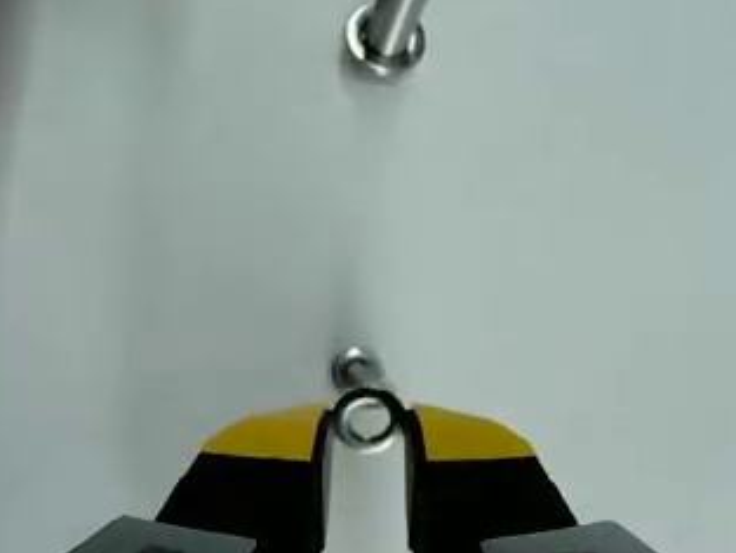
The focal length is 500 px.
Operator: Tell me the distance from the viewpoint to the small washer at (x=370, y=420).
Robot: Roughly 14.0 centimetres from the viewpoint.
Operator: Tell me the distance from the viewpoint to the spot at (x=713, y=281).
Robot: Roughly 24.0 centimetres from the viewpoint.
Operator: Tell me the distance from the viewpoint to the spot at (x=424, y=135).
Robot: Roughly 21.8 centimetres from the viewpoint.
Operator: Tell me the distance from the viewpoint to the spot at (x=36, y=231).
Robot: Roughly 18.8 centimetres from the viewpoint.
